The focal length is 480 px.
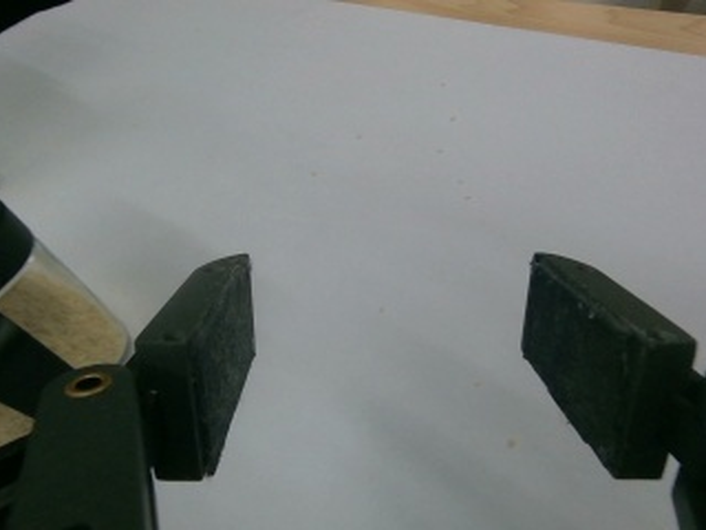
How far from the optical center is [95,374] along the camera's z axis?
68 millimetres

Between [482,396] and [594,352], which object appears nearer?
[594,352]

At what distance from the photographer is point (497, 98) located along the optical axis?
0.889ft

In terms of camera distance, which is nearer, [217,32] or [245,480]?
[245,480]

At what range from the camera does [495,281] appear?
19.4cm

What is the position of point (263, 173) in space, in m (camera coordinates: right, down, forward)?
(-0.050, -0.051, 0.267)

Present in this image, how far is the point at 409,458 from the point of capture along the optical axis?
15.8 centimetres

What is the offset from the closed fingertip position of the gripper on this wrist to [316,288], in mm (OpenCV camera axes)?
(-24, 4, 97)

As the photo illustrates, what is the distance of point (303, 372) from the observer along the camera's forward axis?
0.606ft

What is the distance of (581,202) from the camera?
0.212 metres

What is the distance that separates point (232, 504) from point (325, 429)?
0.039m

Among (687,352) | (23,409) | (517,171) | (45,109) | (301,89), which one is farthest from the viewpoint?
(45,109)

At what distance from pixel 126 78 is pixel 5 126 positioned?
0.313 feet

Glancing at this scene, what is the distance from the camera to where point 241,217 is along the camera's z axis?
0.808 feet

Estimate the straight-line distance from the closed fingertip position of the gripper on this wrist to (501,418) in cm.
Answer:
7.7

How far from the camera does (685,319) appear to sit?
170 mm

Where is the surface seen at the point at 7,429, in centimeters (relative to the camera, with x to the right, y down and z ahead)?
(-10.9, 5.2, 15.0)

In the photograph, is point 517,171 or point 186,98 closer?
point 517,171

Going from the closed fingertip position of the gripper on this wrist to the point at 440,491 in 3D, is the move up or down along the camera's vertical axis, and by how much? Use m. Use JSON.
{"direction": "down", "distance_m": 0.064}

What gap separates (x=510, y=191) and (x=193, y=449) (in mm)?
192

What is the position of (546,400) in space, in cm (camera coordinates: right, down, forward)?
(6.5, 4.6, 16.1)

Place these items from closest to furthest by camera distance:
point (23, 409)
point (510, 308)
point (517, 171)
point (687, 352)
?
point (687, 352)
point (23, 409)
point (510, 308)
point (517, 171)

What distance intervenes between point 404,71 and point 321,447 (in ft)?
0.777

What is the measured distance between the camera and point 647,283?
18.1 centimetres

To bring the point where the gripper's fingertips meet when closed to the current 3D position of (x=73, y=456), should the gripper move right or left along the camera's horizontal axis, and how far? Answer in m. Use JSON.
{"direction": "left", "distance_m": 0.040}

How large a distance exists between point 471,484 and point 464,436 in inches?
0.60
